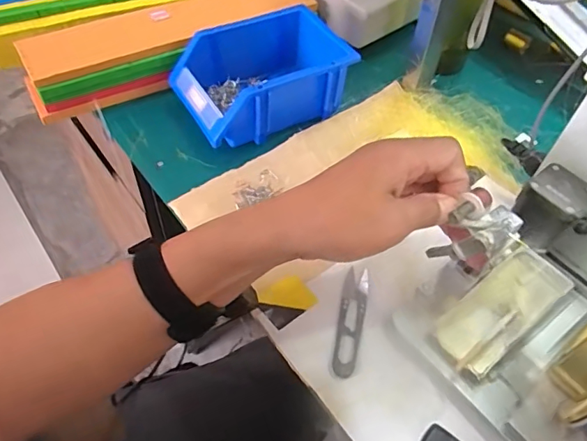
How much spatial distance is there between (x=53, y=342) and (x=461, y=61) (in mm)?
596

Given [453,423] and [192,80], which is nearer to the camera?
[453,423]

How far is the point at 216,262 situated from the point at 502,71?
0.534 m

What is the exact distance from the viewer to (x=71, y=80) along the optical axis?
0.544 m

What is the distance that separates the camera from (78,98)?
1.850ft

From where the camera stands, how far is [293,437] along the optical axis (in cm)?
59.7

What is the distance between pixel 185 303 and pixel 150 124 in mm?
319

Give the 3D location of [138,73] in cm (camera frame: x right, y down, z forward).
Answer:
(-18.3, -17.4, 58.2)

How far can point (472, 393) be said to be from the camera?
37.2 cm

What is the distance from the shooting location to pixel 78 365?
31.6 centimetres

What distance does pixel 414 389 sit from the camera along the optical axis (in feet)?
1.288

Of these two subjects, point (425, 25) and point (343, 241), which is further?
point (425, 25)

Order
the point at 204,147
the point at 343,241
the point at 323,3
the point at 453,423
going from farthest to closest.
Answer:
the point at 323,3, the point at 204,147, the point at 453,423, the point at 343,241

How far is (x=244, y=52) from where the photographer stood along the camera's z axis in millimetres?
598

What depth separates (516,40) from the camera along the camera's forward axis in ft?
2.252

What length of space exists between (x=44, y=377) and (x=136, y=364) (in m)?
0.056

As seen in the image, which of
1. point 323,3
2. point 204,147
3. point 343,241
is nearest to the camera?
point 343,241

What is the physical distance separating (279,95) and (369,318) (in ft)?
0.819

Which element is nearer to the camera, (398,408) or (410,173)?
(410,173)

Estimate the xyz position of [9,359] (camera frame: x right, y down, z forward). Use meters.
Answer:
(-0.182, 0.089, 0.316)

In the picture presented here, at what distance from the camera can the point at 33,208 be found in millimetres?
1469

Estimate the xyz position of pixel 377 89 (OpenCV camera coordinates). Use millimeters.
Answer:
(105, -163, 614)

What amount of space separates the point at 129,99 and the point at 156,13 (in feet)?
0.389
